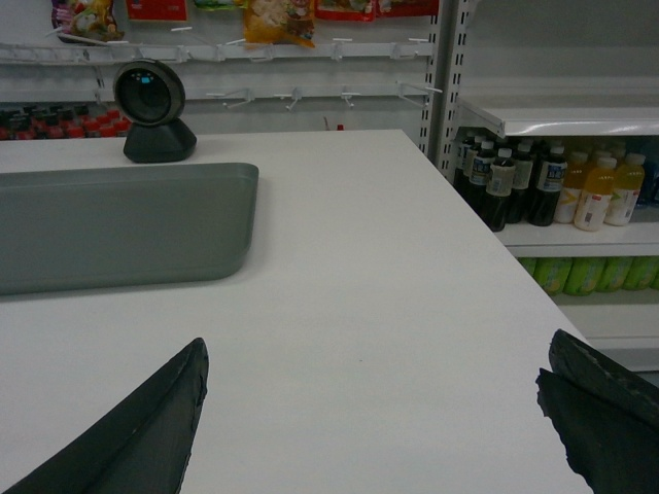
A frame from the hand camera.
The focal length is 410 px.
By how much does the camera's distance to the spot at <638, 209> exceed its distance to the spot at <75, 379>?
A: 338 cm B: 97 cm C: 223 cm D: 147 cm
B
quick q: the spot at <407, 447> under 50 cm from the cam?
A: Yes B: No
A
Range to the spot at <208, 326>?
A: 19 cm B: 12 cm C: 44 cm D: 29 cm
D
What's the camera's distance to the spot at <406, 41>?
A: 275 cm B: 111 cm C: 174 cm
B
distance from camera to the spot at <97, 25>?
A: 99 cm B: 62 cm
A
Depth estimate for the spot at <424, 58>, please.
A: 114 cm B: 236 cm
A
Measure how far the spot at <406, 41> and the spot at <208, 326> are from each other.
A: 107 cm B: 39 cm C: 178 cm D: 64 cm
A
Not the pixel distance, the real one: how far is the spot at <424, 58> from the spot at <407, 447>?
A: 115 cm B: 11 cm C: 53 cm D: 24 cm
A
